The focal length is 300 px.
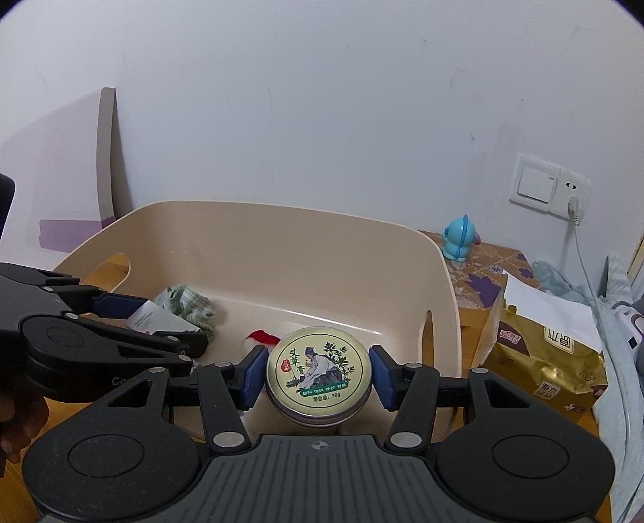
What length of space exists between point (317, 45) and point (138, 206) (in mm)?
525

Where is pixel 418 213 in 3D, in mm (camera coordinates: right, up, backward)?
(170, 119, -488)

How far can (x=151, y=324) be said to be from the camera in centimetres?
19.9

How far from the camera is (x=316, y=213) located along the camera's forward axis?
0.255 m

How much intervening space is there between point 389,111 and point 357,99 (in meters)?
0.054

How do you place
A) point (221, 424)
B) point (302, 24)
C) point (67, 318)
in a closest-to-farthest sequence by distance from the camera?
point (221, 424) < point (67, 318) < point (302, 24)

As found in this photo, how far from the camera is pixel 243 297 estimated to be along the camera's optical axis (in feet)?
1.060

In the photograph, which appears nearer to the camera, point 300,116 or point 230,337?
point 230,337

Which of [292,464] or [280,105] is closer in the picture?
[292,464]

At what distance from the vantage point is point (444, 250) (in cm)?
43.6

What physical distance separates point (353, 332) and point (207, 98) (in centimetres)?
46.6

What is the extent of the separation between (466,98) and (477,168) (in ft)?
0.385

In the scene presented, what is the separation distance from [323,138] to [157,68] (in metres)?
0.369

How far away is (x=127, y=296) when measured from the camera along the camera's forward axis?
202 mm

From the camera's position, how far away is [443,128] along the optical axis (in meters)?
0.397

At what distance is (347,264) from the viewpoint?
273 mm

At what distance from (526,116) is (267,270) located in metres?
0.463

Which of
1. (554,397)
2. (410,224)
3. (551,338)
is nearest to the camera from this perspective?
(554,397)

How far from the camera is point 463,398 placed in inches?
3.33

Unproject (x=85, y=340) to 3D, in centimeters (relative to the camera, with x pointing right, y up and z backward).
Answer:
(-10.3, -2.6, -10.1)

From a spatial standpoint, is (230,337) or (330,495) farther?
(230,337)

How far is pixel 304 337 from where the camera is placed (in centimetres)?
14.0

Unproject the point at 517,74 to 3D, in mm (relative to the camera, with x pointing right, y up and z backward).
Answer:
(309, 326, -305)
